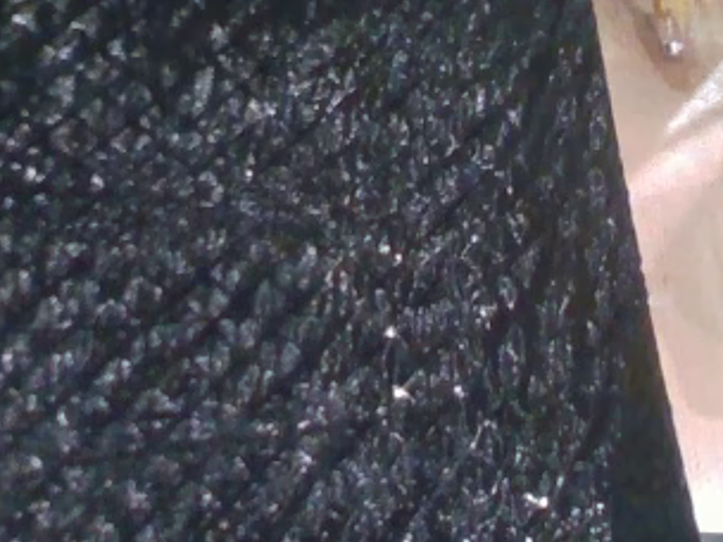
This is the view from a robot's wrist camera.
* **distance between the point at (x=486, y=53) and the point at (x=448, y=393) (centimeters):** 9.5
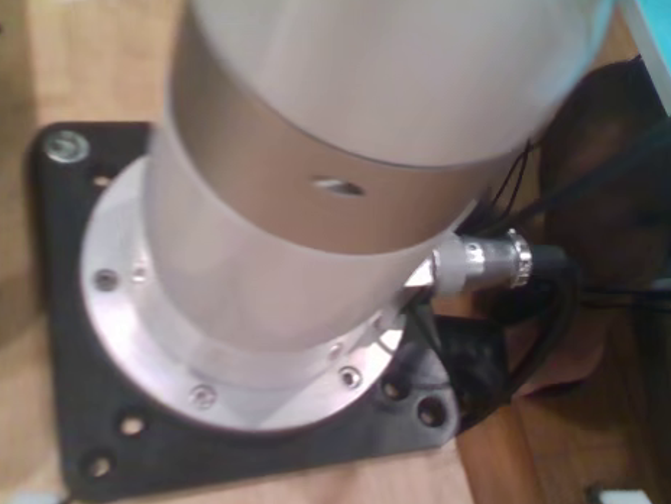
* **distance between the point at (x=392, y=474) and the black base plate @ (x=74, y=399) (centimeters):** 11.8
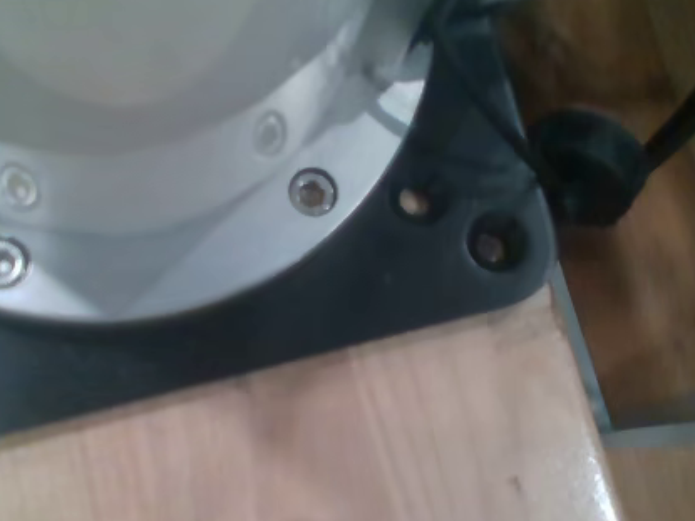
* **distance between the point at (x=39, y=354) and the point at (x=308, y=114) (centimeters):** 7.4
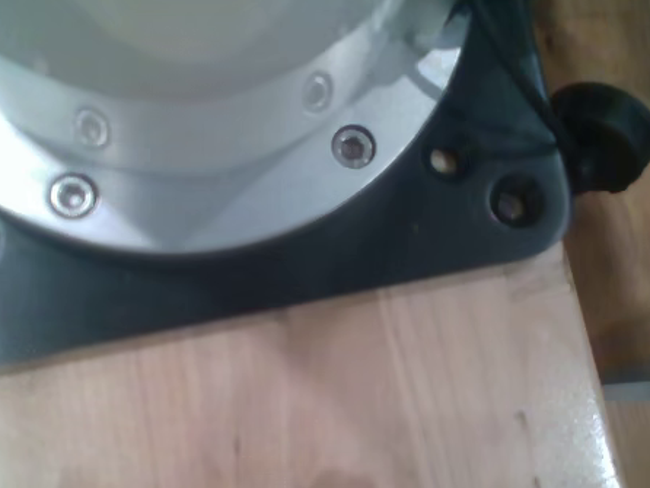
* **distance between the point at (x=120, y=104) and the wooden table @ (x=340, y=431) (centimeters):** 10.0
